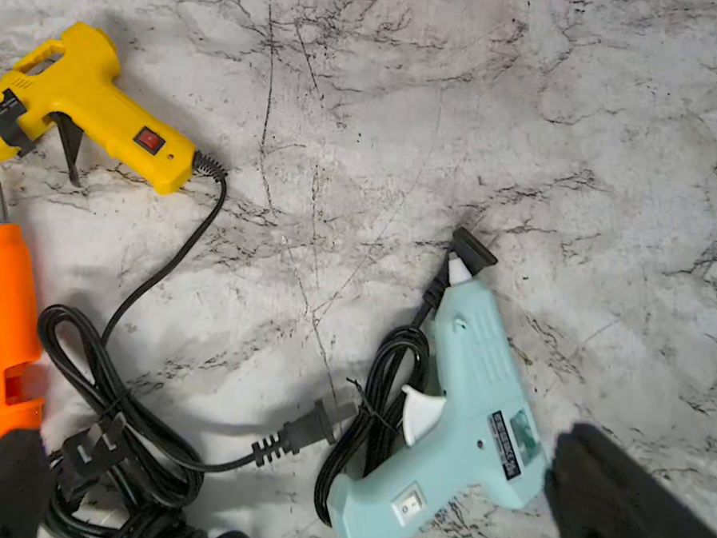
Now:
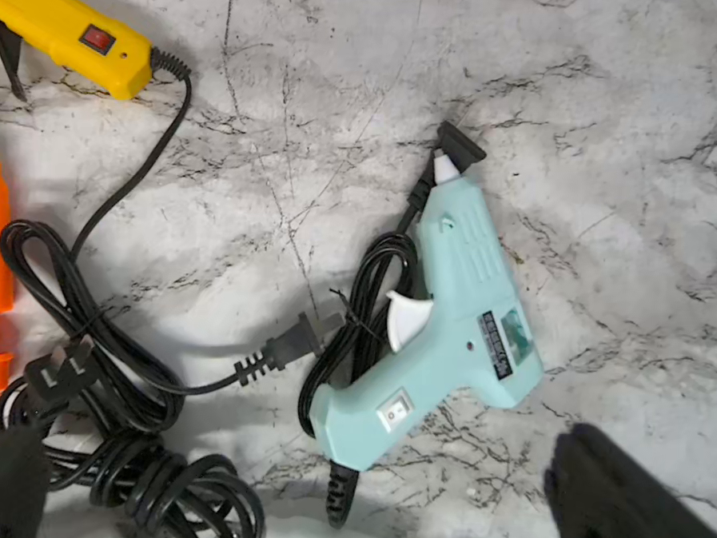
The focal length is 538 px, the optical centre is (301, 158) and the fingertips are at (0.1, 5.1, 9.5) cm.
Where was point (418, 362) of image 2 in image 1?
[430, 457]
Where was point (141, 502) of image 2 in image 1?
out of view
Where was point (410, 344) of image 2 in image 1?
[423, 438]
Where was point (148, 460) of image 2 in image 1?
[172, 536]
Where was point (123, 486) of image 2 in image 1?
out of view
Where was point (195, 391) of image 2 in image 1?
[214, 468]
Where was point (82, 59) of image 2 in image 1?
[134, 156]
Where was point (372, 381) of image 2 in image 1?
[386, 473]
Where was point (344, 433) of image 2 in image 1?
[360, 523]
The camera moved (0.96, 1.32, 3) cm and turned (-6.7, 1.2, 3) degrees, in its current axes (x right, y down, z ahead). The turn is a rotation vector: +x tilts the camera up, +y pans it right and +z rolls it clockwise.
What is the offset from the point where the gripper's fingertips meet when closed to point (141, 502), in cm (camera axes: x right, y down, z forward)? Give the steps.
Same point in image 1: out of view, so can't triangulate
Estimated depth ≈ 22.3 cm
Right of the camera ≈ -6.6 cm
Down from the camera ≈ 13.3 cm
Offset = (right, down, depth) − fingertips = (-6.6, 13.3, 22.3) − (0.1, 5.1, 9.5) = (-6.7, 8.2, 12.8) cm
If I closed now, would that point be between the fingertips? no
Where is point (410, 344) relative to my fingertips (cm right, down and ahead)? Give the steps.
Same point in image 1: (423, 438)
Lens distortion: small, but non-square pixels can throw off triangulation
Estimated depth ≈ 24.6 cm
Right of the camera ≈ 5.0 cm
Down from the camera ≈ 7.9 cm
Offset = (right, down, depth) − fingertips = (5.0, 7.9, 24.6) − (0.1, 5.1, 9.5) = (4.9, 2.8, 15.1) cm
If I closed now, would that point be between the fingertips? no
